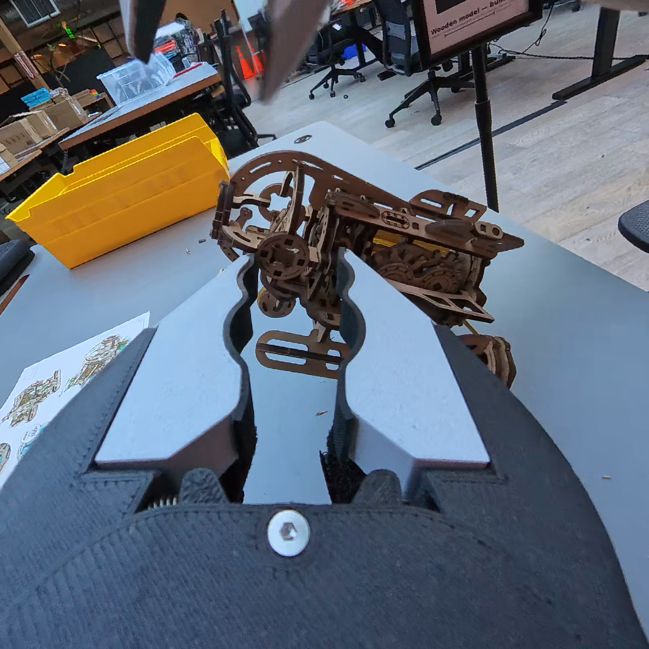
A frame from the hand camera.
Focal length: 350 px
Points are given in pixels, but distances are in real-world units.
Measured point to point, the spot at 612,178 and the spot at 164,175 are 1.70 m apart.
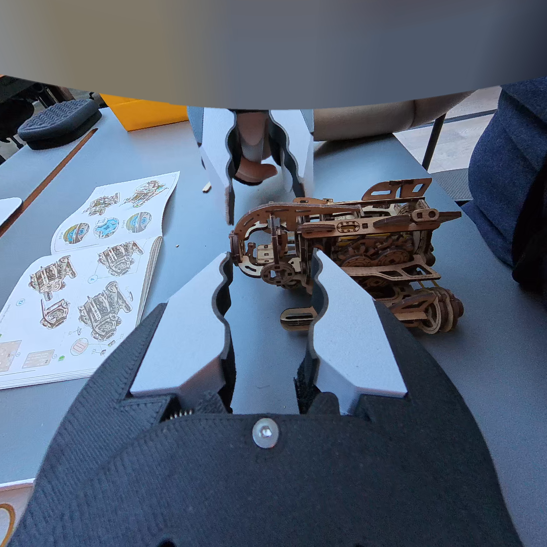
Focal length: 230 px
Measured point to point, the spot at 513,113 and the spot at 531,145 are 0.04 m apart.
